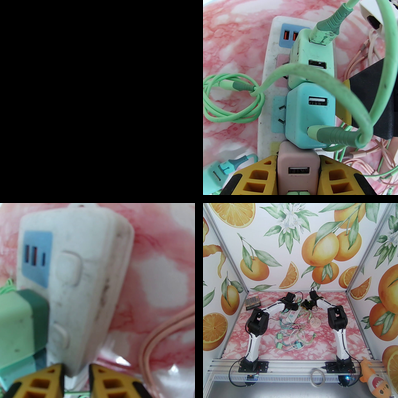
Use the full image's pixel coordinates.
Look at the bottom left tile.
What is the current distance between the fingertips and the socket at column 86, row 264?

Approximately 2.9 in

